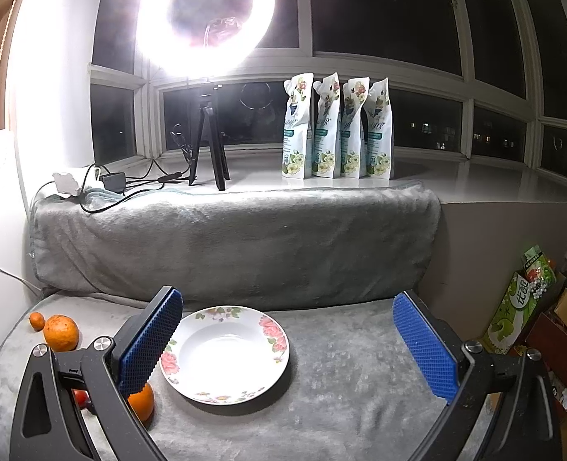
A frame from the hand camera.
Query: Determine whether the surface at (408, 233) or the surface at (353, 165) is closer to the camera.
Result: surface at (408, 233)
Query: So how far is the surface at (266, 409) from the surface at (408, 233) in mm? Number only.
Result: 338
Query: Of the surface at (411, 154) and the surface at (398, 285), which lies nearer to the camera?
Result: surface at (398, 285)
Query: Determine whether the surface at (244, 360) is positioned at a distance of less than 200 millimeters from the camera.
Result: No
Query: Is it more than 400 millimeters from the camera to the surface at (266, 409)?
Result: No
